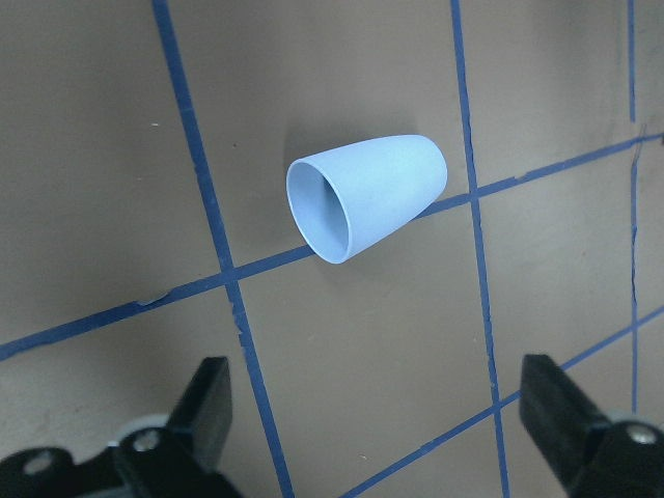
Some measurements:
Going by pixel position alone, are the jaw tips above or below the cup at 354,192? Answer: below
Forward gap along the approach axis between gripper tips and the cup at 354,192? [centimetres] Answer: 15.9 centimetres
